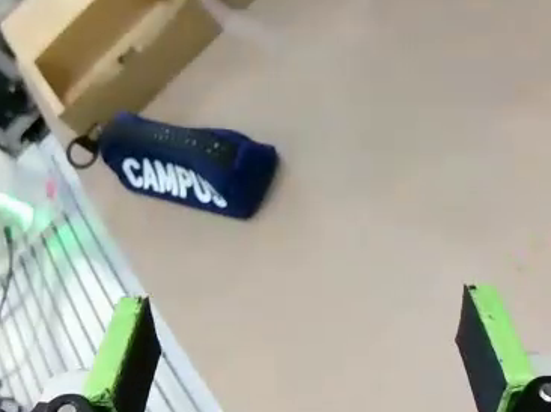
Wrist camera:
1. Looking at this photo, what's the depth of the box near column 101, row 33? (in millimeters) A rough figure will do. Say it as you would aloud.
Eight hundred ten millimetres
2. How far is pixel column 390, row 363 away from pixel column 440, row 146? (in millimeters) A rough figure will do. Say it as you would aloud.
Two hundred four millimetres
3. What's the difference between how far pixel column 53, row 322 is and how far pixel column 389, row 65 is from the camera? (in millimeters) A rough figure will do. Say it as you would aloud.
Two hundred thirty-five millimetres
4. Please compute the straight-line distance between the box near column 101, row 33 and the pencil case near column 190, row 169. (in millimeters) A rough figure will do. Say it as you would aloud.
Four hundred three millimetres
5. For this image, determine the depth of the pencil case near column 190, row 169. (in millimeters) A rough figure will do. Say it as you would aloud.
Five hundred forty-two millimetres
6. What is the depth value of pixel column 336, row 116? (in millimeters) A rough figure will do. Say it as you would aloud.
Five hundred sixty-six millimetres
